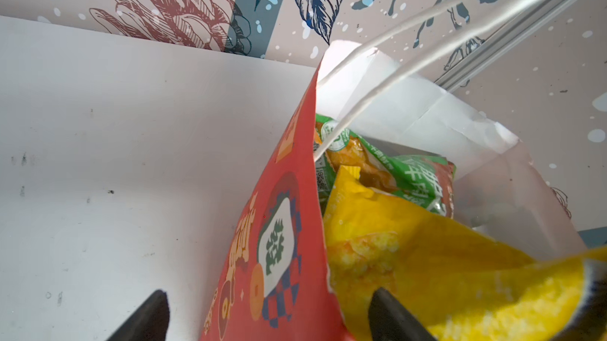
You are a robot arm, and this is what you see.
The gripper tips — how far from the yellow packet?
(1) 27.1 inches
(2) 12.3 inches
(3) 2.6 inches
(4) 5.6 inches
4
